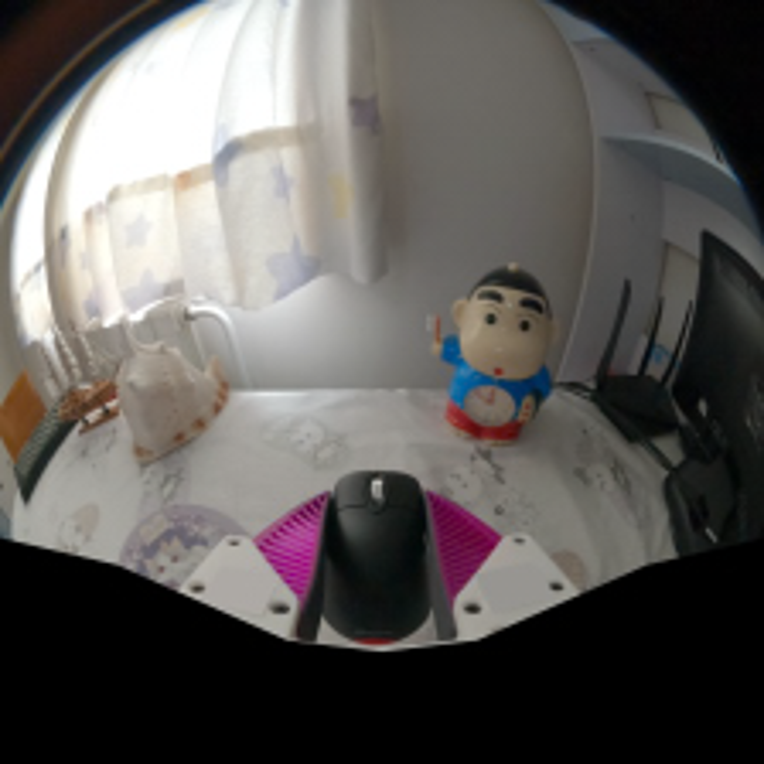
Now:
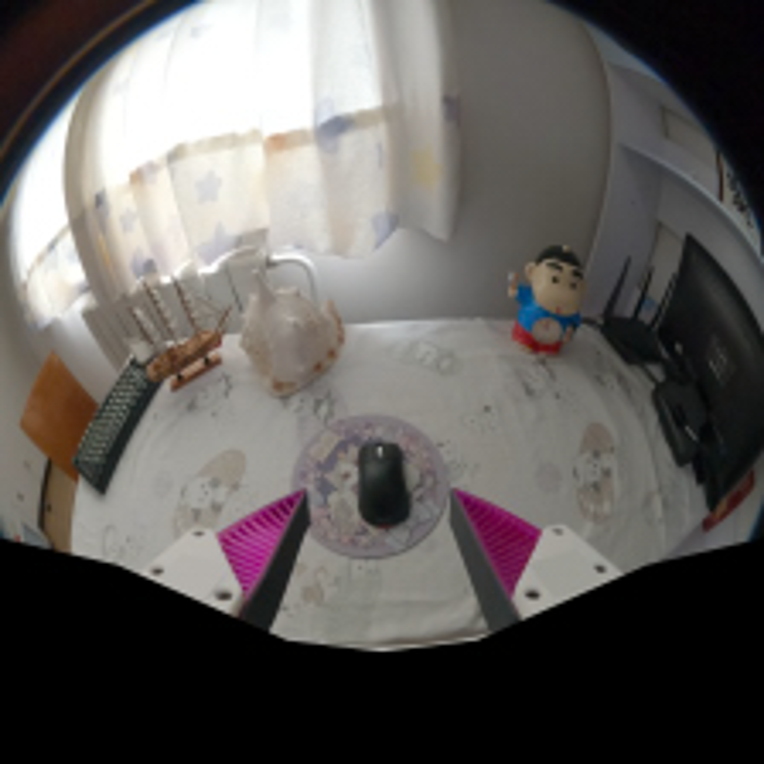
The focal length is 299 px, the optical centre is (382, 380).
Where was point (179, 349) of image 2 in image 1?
[79, 394]
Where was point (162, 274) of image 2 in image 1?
[103, 316]
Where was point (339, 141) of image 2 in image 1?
[228, 170]
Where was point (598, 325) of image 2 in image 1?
[589, 391]
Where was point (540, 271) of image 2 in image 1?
[472, 308]
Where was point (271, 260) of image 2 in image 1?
[189, 312]
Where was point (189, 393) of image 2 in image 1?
[87, 440]
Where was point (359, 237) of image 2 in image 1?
[254, 283]
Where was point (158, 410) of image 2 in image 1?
[65, 448]
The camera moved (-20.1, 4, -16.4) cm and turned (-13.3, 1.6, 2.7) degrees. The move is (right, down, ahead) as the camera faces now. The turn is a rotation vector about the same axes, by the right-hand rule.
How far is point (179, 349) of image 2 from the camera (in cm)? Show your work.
Same point in image 1: (79, 394)
Lens distortion: too large to triangulate
Depth by eye ≈ 47.7 cm
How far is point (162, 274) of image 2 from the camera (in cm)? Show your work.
Same point in image 1: (103, 316)
Lens distortion: too large to triangulate
Depth by eye ≈ 63.8 cm
